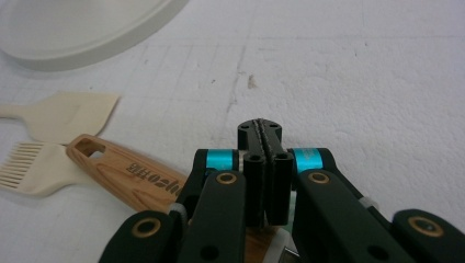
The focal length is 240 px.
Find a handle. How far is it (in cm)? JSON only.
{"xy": [140, 181], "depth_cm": 12.0}
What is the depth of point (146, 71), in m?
0.170
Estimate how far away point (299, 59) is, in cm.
15.0
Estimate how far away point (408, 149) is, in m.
0.113
